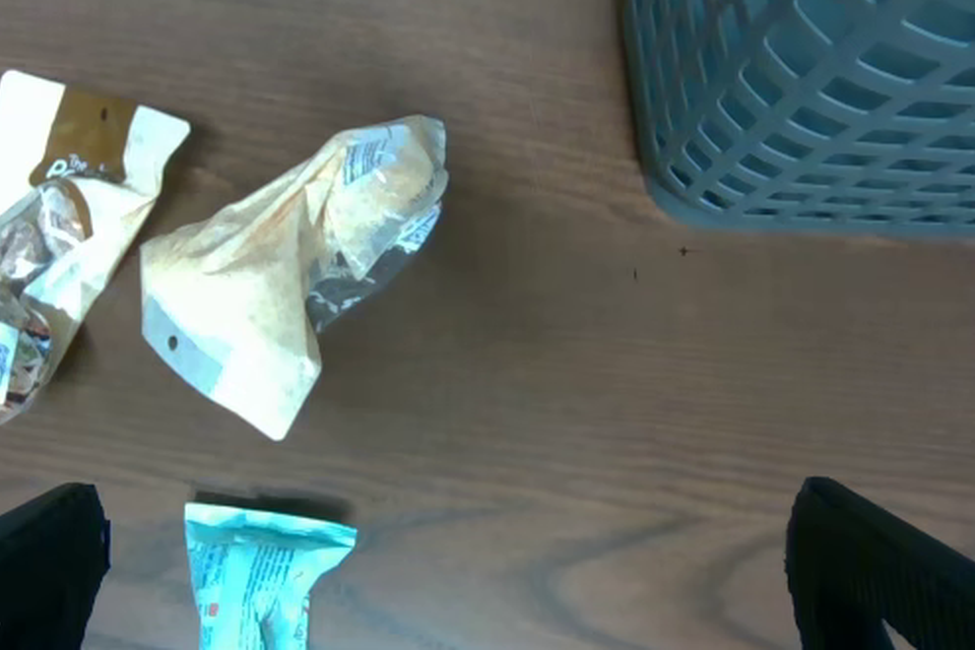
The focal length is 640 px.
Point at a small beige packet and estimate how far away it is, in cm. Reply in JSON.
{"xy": [239, 272], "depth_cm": 31.8}
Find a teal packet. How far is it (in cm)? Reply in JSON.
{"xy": [260, 552], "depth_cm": 29.2}
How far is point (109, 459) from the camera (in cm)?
33.8
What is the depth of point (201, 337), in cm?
31.9
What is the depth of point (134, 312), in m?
0.364
